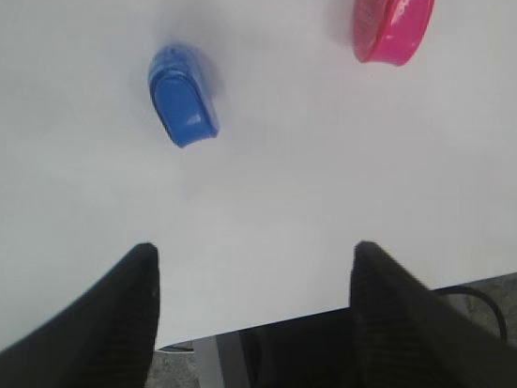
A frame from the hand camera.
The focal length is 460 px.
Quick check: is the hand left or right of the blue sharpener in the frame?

Right.

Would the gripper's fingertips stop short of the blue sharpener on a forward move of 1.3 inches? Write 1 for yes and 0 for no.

1

